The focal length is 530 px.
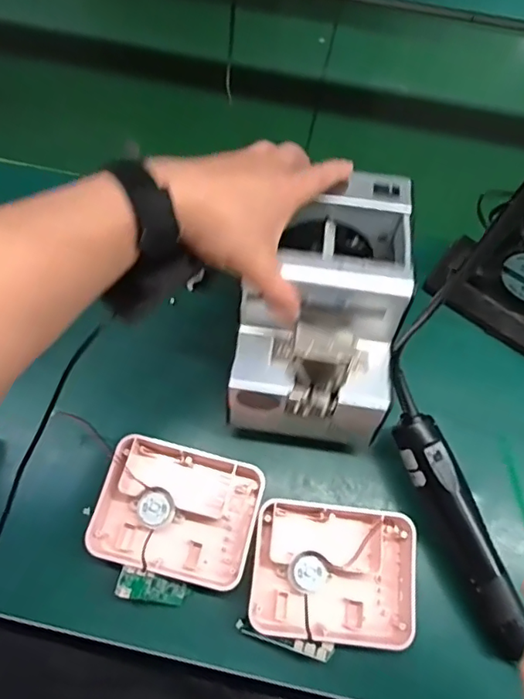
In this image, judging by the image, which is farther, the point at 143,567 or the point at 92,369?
the point at 92,369

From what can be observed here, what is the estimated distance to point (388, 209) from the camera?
42.1cm

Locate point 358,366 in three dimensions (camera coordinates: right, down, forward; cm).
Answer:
(7.4, 1.3, 40.9)

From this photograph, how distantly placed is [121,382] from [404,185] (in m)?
0.30

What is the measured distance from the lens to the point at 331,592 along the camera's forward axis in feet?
1.44

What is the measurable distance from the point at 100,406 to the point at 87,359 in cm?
4.7

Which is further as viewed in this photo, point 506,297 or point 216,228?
point 506,297

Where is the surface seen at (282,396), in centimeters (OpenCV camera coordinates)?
(1.6, 3.5, 40.2)

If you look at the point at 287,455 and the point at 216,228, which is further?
the point at 287,455

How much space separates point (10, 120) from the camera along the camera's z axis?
0.69 meters

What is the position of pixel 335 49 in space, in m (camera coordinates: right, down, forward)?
(0.101, -0.410, 0.727)

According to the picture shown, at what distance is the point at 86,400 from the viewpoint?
48.3 cm

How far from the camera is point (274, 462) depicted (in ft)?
1.64

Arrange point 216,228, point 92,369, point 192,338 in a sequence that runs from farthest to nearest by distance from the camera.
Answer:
point 192,338 > point 92,369 > point 216,228

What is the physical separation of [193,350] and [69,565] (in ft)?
0.73

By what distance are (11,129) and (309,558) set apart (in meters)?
0.64

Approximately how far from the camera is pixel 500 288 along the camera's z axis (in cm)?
50.8

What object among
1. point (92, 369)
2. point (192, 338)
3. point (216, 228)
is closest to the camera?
point (216, 228)

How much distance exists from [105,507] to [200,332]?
18.7 centimetres

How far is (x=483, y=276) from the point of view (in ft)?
1.68

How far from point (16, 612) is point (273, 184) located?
15.51 inches

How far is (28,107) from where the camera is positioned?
692 millimetres

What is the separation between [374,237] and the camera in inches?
17.38
